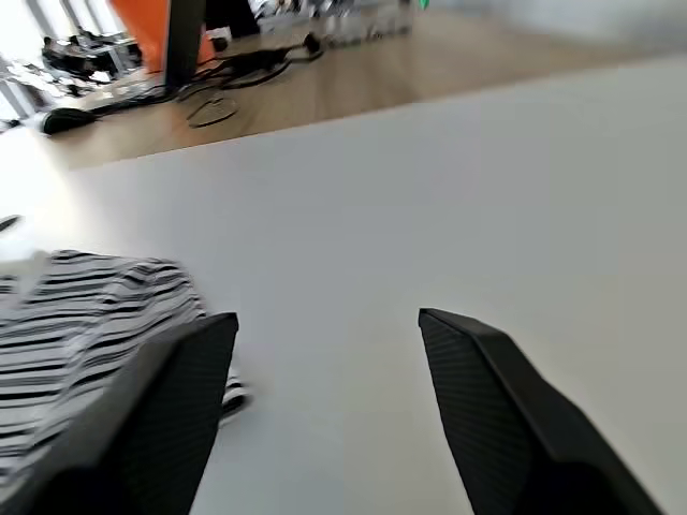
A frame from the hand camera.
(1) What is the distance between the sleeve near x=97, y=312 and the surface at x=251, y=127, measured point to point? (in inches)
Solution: 11.9 in
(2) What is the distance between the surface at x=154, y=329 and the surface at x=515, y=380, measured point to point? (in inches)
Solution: 6.6 in
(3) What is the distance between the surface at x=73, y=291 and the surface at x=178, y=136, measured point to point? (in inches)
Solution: 12.1 in
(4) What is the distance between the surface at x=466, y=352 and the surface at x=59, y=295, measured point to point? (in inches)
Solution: 9.4 in
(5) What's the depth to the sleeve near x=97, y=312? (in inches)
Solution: 7.1 in
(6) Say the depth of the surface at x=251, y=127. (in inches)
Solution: 15.8 in
